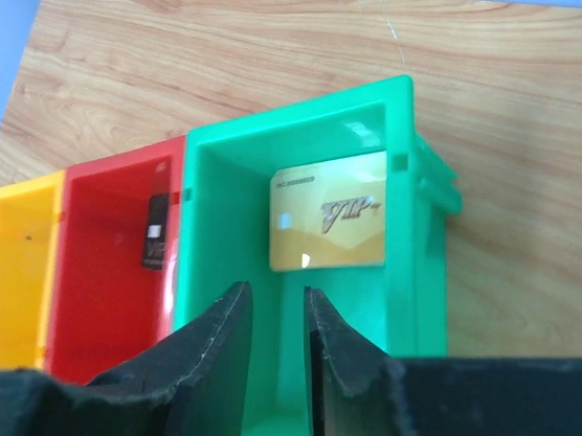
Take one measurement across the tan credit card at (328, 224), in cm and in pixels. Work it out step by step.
Real size ≈ 5.6 cm
Opposite edges: (328, 161), (328, 266)
Size in the image = 266 − 161 = 105 px
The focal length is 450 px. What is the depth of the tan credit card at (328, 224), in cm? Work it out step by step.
Depth = focal length × real size ÷ size in the image = 450 × 5.6 ÷ 105 = 24.0 cm
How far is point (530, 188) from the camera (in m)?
0.211
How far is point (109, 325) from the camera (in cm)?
31.3
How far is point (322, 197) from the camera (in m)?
0.239
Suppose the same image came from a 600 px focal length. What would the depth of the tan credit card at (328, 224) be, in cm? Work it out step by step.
Depth = focal length × real size ÷ size in the image = 600 × 5.6 ÷ 105 = 32.0 cm
